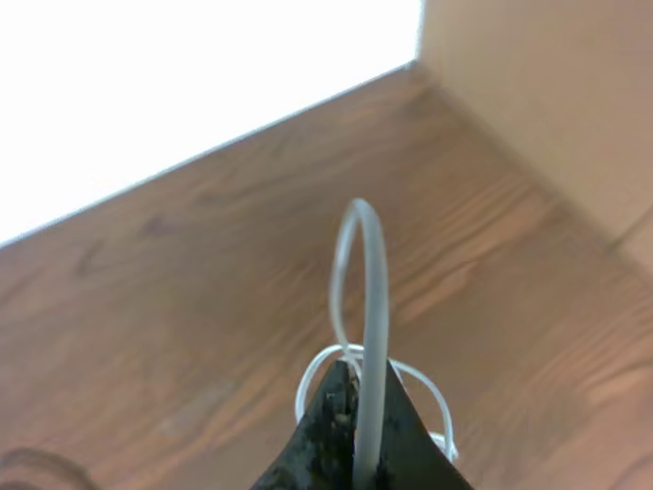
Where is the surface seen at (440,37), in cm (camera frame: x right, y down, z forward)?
(16.4, -29.8, 62.3)

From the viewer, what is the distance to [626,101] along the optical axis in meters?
0.422

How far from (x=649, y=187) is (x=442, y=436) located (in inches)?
13.14

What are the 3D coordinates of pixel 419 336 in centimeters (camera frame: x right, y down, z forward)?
(10.1, 9.9, 47.1)

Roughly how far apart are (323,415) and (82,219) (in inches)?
23.12

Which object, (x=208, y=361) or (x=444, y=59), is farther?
(x=444, y=59)

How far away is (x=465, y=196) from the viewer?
566 mm

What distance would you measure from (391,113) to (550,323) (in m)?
0.364

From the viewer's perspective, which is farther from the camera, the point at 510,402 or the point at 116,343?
the point at 116,343

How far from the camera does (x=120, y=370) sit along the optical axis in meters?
0.467

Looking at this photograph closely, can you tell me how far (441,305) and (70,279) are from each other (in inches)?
16.88

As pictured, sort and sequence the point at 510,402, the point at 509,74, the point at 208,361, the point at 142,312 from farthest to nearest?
the point at 509,74 > the point at 142,312 > the point at 208,361 > the point at 510,402

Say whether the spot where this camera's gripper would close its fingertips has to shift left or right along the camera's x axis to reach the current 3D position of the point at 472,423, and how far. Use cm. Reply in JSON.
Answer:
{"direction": "right", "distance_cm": 13.9}

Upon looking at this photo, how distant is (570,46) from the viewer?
0.448 metres

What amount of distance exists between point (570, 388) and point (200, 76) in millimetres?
537

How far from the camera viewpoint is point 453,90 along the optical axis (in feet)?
2.141

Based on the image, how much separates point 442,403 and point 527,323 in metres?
0.136

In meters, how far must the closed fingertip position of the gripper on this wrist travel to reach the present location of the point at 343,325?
0.388

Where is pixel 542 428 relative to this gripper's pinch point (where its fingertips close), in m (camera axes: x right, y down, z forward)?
(0.206, 0.144, 0.324)

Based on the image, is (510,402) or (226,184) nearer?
(510,402)

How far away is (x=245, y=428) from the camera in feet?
1.419

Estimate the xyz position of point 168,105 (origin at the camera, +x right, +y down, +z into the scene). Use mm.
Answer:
(-189, -167, 537)

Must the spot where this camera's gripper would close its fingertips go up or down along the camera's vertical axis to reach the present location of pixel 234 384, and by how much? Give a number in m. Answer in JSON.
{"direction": "down", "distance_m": 0.108}

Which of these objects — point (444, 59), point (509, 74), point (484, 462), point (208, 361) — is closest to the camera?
point (484, 462)

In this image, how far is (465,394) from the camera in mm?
439

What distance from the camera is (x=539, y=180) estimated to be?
57.4 centimetres

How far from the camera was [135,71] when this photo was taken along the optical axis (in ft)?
1.598
